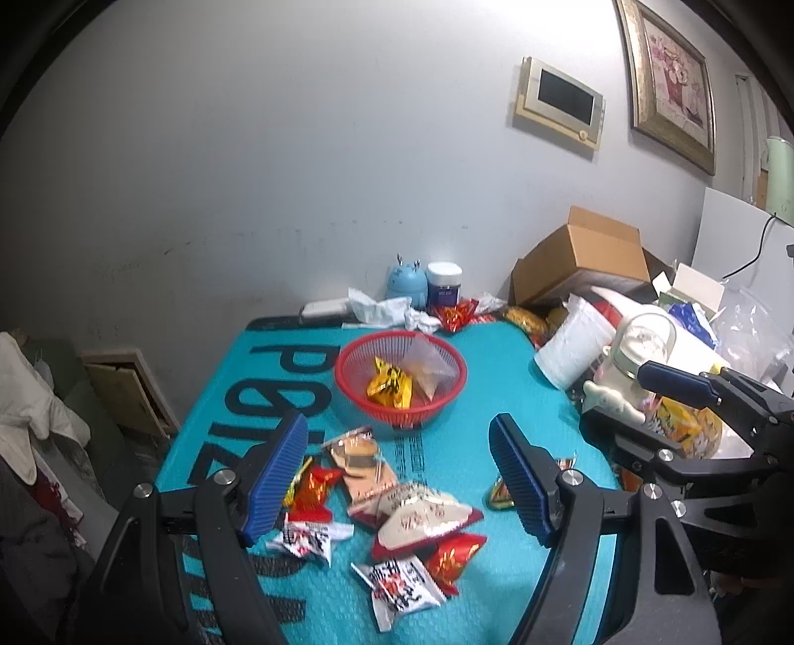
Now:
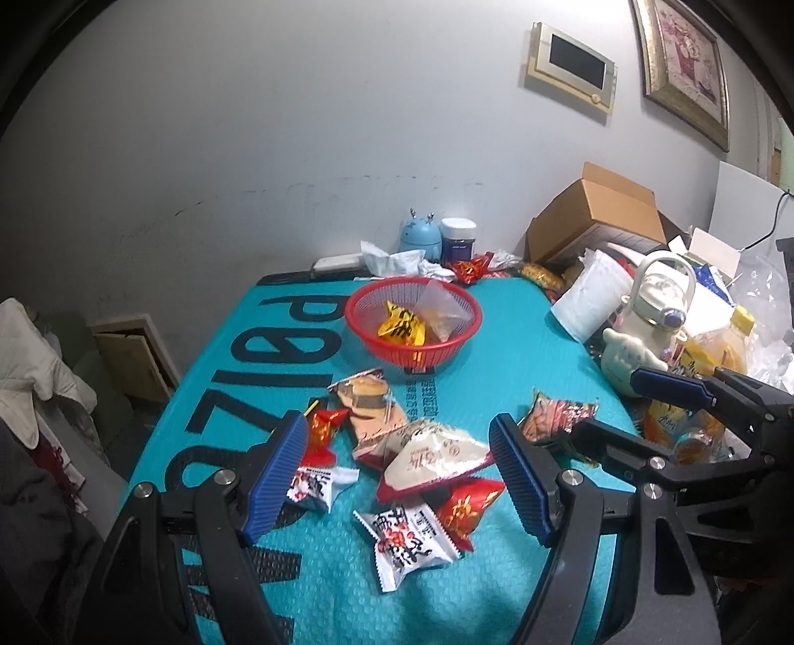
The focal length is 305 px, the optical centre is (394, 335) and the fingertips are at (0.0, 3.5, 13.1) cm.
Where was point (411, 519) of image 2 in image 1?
[402, 569]
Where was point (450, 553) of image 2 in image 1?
[438, 597]
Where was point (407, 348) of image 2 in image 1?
[395, 410]
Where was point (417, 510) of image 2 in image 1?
[408, 561]
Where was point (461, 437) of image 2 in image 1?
[445, 500]
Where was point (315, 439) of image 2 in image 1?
[313, 498]
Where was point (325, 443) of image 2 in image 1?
[321, 501]
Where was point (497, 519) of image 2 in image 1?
[479, 567]
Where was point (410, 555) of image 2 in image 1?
[403, 601]
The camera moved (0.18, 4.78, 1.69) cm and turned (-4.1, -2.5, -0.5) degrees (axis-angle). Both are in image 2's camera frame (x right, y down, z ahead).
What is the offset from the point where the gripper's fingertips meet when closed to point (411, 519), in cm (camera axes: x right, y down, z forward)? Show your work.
Same point in image 1: (402, 569)
Lens distortion: too large to triangulate
Depth by eye ≈ 21.3 cm
Right of the camera ≈ 1.3 cm
Down from the camera ≈ 14.8 cm
Offset = (right, down, depth) − fingertips = (1.3, 14.8, 21.3) − (0.0, 3.5, 13.1) = (1.3, 11.3, 8.2) cm
Between the fingers? no
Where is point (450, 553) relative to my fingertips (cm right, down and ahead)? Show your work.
Same point in image 1: (438, 597)
Lens distortion: too large to triangulate
Depth by eye ≈ 18.5 cm
Right of the camera ≈ 4.2 cm
Down from the camera ≈ 16.5 cm
Offset = (right, down, depth) − fingertips = (4.2, 16.5, 18.5) − (0.0, 3.5, 13.1) = (4.2, 13.0, 5.4) cm
Between the fingers? no
